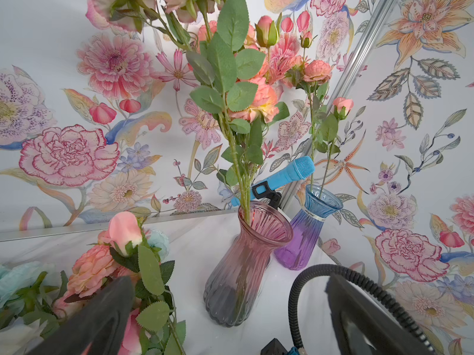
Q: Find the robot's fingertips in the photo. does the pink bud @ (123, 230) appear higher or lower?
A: The pink bud @ (123, 230) is higher in the photo.
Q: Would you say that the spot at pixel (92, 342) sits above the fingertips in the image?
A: No.
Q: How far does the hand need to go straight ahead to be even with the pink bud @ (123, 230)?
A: Roughly 0.154 meters ahead of the tips.
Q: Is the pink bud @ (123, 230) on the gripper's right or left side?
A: Pretty sure it's left.
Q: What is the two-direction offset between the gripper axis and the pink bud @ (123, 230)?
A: It's 0.148 meters to the left and 0.103 meters down.
